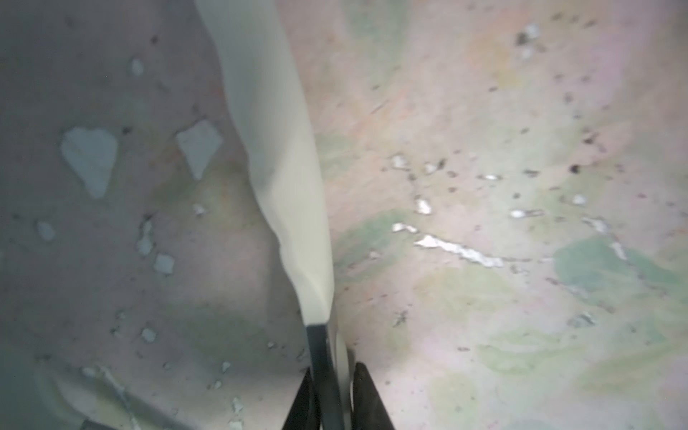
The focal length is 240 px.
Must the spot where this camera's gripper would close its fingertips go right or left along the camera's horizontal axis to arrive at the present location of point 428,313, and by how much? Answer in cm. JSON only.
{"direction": "right", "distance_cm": 3.4}

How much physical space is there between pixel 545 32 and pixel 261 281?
109 mm

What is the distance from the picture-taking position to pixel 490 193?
0.077 meters

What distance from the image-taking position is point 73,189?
0.250 ft

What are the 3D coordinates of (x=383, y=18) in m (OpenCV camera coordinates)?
(0.013, -0.053, 0.064)

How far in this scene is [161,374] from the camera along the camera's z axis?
97 millimetres

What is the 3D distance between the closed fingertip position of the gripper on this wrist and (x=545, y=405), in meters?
0.093

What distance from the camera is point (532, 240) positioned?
3.23 inches

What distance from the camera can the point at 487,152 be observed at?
7.4cm

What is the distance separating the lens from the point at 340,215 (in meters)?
0.079

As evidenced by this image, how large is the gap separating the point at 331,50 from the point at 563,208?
8.6 cm

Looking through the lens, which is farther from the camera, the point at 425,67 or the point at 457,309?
the point at 457,309

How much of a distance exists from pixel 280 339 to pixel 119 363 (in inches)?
2.57

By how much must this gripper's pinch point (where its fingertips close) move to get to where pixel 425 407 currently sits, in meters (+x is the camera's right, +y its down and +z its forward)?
(0.038, 0.021, 0.008)

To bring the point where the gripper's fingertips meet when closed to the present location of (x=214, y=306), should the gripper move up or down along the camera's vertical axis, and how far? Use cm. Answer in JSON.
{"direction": "up", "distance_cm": 2.4}

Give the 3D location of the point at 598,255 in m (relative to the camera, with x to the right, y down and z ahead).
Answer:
(0.091, 0.008, 0.084)

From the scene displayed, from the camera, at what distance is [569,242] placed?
3.24 inches

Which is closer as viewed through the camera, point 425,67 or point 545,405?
point 425,67

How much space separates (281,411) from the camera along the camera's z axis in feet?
0.337

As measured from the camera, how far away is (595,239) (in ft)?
0.269

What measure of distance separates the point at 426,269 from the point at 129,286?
0.347 feet

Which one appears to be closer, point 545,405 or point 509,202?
point 509,202

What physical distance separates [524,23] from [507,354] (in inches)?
4.10

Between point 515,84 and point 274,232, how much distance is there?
0.273 feet

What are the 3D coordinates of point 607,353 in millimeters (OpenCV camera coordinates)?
(108, 46, 96)
